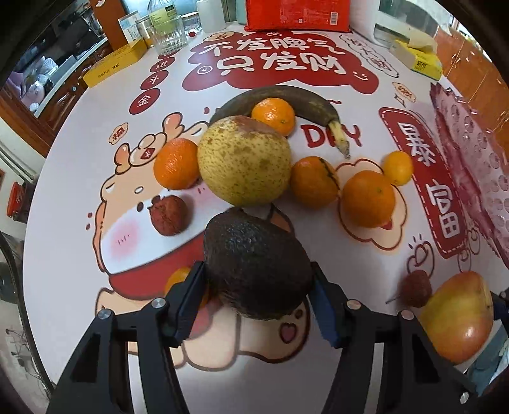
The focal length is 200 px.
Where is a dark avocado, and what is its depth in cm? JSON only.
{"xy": [258, 267], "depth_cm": 9.3}
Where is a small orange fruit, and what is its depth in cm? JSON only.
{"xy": [274, 112], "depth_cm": 15.1}
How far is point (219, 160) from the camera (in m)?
0.114
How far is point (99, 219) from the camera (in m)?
0.168
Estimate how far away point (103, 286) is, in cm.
14.4
